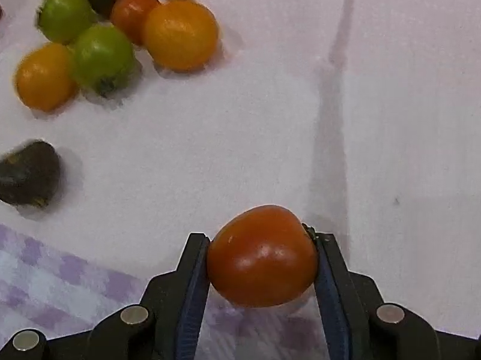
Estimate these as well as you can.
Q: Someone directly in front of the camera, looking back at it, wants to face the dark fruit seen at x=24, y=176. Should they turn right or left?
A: right
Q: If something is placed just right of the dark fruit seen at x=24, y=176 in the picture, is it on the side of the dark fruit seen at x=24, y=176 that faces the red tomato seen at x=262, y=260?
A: yes
